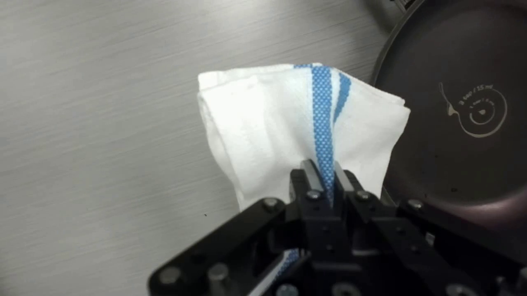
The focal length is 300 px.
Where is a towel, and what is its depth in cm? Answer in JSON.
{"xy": [290, 113], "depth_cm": 16.0}
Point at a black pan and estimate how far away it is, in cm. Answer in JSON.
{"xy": [451, 66], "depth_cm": 34.1}
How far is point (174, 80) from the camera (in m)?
0.355
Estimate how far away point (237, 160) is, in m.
0.168
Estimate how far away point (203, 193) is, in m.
0.381
